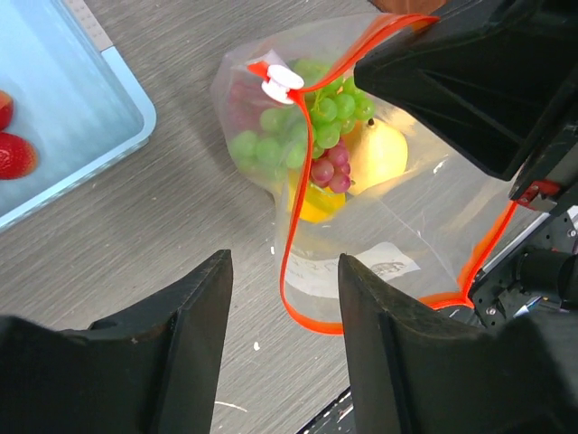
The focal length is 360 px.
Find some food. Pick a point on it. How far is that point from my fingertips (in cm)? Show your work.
Where the fingertips would meet: at (283, 258), depth ≈ 14.9 cm
Food: at (19, 158), depth ≈ 28.1 cm
Ahead = object depth - fingertip depth = 28.1 - 14.9 = 13.2 cm
Right of the fingertips ≈ -21.4 cm
Down from the fingertips ≈ -6.5 cm
Total distance = √(ahead² + right² + down²) = √(13.2² + (-21.4)² + (-6.5)²) = 26.0 cm
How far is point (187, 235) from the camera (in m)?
0.355
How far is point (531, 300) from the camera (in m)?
0.493
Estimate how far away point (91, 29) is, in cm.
24.6
